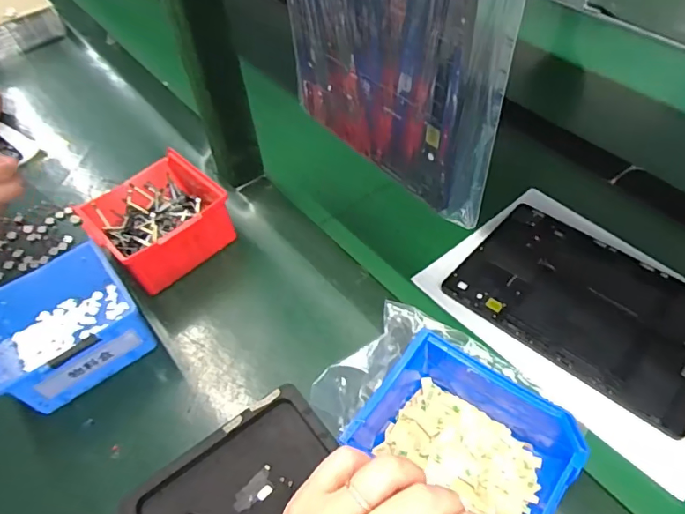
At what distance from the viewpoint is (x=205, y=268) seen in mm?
563

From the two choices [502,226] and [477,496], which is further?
[502,226]

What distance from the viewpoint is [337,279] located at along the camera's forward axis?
1.669 feet

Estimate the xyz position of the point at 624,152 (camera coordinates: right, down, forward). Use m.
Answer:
(0.430, -0.158, 0.741)

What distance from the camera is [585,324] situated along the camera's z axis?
459mm

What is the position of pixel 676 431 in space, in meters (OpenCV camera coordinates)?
(0.270, 0.141, 0.378)

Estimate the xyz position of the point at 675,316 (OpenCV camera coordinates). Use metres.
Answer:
(0.318, 0.057, 0.453)

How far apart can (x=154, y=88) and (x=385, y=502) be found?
0.894 meters

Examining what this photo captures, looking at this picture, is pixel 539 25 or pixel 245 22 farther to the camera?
pixel 539 25

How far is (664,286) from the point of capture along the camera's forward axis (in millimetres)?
476

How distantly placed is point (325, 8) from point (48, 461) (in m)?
0.429

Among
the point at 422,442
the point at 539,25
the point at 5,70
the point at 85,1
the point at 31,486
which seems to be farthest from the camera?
the point at 5,70

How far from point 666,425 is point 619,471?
0.204ft

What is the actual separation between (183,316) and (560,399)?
0.378m

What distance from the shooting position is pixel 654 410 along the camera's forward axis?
1.284 ft

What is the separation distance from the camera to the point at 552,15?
3.028ft

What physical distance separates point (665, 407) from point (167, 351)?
1.504 ft

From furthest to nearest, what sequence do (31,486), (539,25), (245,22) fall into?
1. (539,25)
2. (245,22)
3. (31,486)

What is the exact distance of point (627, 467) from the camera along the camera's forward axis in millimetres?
362

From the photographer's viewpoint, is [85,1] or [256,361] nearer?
[256,361]

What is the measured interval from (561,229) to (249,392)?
1.217 feet

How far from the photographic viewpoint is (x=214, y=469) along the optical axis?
383 millimetres

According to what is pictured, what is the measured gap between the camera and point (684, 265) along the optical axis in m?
0.500
